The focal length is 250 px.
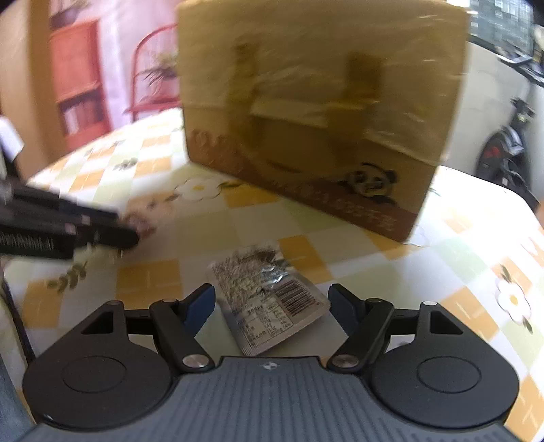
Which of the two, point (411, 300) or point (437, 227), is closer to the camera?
point (411, 300)

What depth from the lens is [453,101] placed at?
12.7 cm

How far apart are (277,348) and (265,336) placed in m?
0.015

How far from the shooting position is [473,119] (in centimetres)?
106.7

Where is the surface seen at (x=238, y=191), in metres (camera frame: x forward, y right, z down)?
(0.275, -0.034, -0.038)

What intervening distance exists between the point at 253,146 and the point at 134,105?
0.922m

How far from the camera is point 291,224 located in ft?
0.770

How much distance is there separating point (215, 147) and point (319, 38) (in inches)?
6.80

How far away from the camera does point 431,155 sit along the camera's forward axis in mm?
159

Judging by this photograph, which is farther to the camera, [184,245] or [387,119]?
[184,245]

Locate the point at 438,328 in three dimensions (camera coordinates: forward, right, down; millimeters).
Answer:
(71, 61, 37)

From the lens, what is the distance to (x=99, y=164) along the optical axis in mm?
339

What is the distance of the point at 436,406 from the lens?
0.113ft

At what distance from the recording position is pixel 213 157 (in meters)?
0.296

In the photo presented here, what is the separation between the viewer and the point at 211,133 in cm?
27.4

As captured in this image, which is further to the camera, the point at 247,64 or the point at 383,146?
the point at 247,64

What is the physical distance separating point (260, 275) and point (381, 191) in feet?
0.418

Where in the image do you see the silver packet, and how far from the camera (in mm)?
[268, 299], 137 mm
